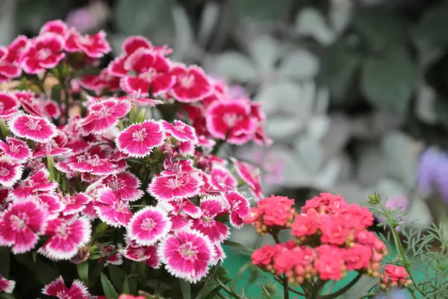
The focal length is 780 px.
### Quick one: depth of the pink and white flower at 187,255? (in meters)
The depth is 0.451m.

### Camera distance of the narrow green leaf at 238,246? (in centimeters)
Depth: 49.4cm.

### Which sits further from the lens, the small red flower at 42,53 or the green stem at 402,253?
I'd go with the small red flower.

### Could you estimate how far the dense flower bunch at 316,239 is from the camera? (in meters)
Maybe 0.449m.

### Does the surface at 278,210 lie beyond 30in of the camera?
No.

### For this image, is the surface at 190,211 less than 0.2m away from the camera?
No.

